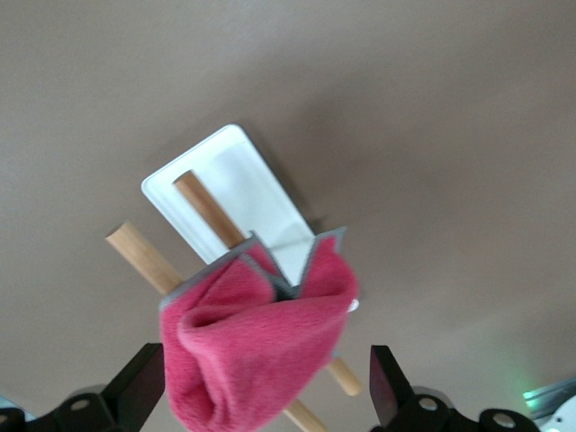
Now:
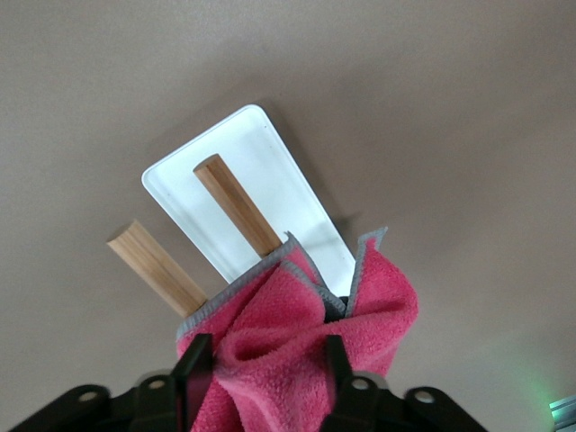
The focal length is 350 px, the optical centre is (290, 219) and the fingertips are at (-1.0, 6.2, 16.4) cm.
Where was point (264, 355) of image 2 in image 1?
[212, 323]
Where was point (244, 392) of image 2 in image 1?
[199, 351]
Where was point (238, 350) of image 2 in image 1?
[195, 321]
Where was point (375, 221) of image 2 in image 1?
[344, 222]
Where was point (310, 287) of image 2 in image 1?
[262, 274]
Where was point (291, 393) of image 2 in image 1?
[234, 353]
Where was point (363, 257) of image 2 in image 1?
[314, 252]
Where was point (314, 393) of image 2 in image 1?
[258, 356]
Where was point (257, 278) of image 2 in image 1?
[222, 267]
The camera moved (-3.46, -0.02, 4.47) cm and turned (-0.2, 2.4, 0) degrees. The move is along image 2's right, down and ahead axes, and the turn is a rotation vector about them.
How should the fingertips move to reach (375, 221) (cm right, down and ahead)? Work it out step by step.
Match in image 1: (344, 222)
Lens distortion: small
Corrected for the turn = (344, 222) rotated by (0.2, -2.4, 0) degrees = (329, 221)
Shift in x = 329 - 375 = -46 px
Pixels from centre = 329 - 290 = 39 px
Depth = (focal length · move right - pixels from centre · move ahead) / shift = (350 · (-3.46) - 39 · 4.47) / (-46) = (-1211 - 174.33) / (-46) = -1385.33 / (-46) = 30.1 cm
Right of the camera = (x - centre x) · depth / focal length = (375 - 290) · 30.1 / 350 = 7.3 cm
Down from the camera = (y - centre y) · depth / focal length = (221 - 219) · 30.1 / 350 = 0.2 cm
Offset = (right, down, depth) - fingertips = (7.3, 0.2, 30.1) - (-1.0, 6.2, 16.4) = (8.3, -6.0, 13.7) cm
Is that point where the fingertips would close? no
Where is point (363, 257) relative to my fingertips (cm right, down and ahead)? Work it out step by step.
Match in image 1: (314, 252)
Lens distortion: small
Corrected for the turn = (314, 252) rotated by (0.2, -2.4, 0) degrees = (299, 251)
Shift in x = 299 - 363 = -64 px
Pixels from centre = 299 - 290 = 9 px
Depth = (focal length · move right - pixels from centre · move ahead) / shift = (350 · (-3.46) - 9 · 4.47) / (-64) = (-1211 - 40.23) / (-64) = -1251.23 / (-64) = 19.6 cm
Right of the camera = (x - centre x) · depth / focal length = (363 - 290) · 19.6 / 350 = 4.1 cm
Down from the camera = (y - centre y) · depth / focal length = (257 - 219) · 19.6 / 350 = 2.1 cm
Offset = (right, down, depth) - fingertips = (4.1, 2.1, 19.6) - (-1.0, 6.2, 16.4) = (5.1, -4.1, 3.2) cm
Is that point where the fingertips would close? no
